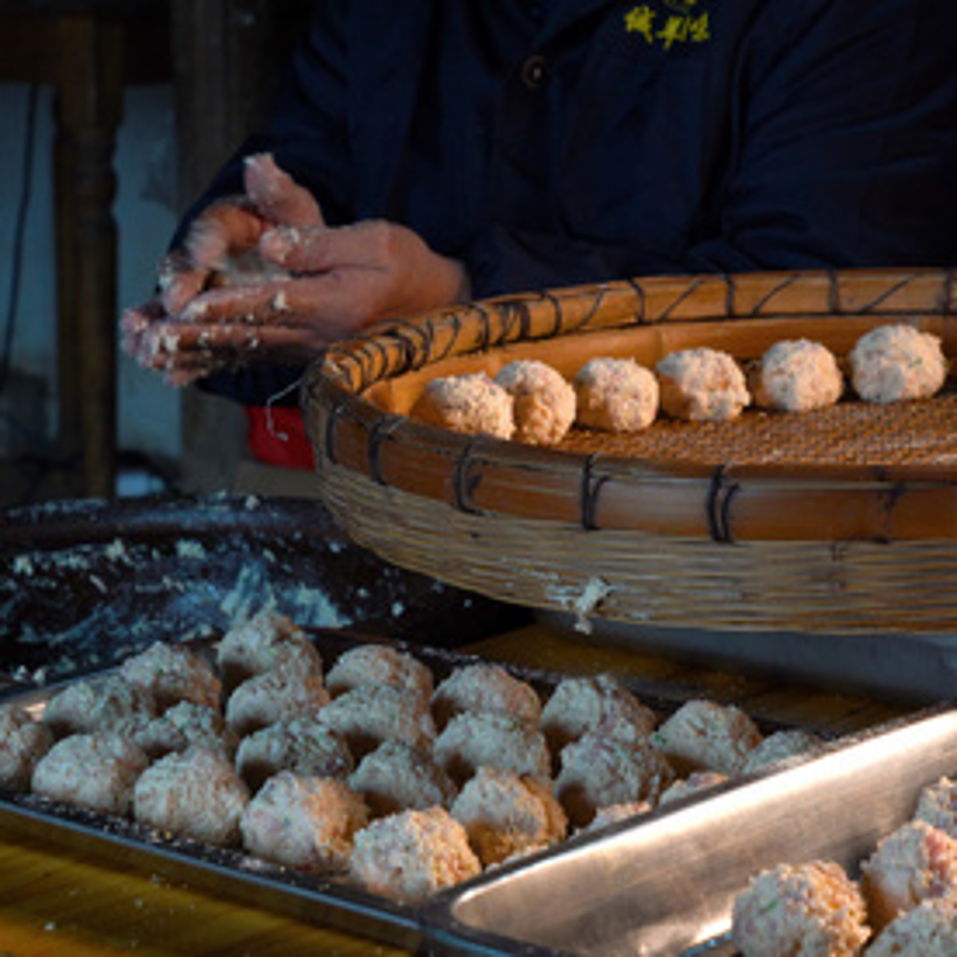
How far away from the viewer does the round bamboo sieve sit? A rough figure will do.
5 ft
